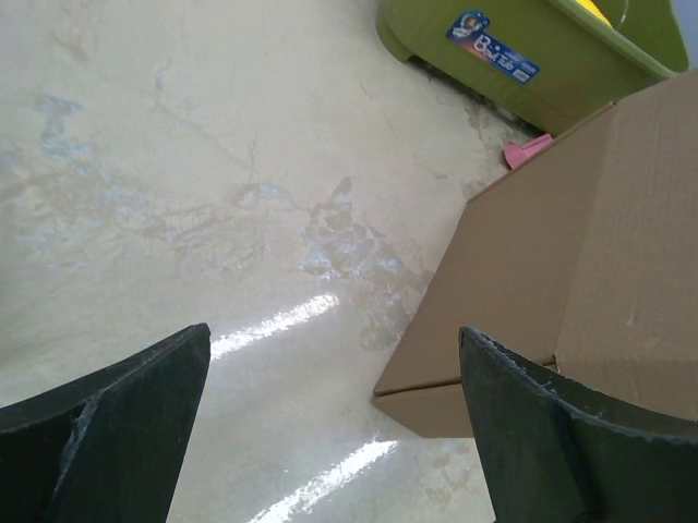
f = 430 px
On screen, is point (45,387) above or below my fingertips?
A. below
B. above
A. below
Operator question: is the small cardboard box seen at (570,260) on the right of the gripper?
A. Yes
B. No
A. Yes
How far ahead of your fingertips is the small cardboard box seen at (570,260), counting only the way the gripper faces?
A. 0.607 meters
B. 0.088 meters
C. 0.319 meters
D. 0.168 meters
B. 0.088 meters
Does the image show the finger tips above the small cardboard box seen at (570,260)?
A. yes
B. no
B. no
